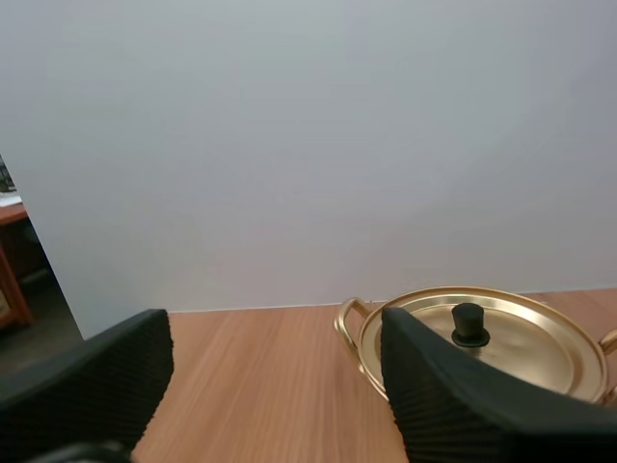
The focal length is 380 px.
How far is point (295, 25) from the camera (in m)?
0.390
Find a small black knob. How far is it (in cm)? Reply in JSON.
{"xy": [469, 333], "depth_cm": 27.4}
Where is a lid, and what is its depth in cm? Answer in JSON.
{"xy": [511, 332], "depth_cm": 28.7}
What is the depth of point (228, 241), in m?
0.493
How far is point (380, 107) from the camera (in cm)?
41.4
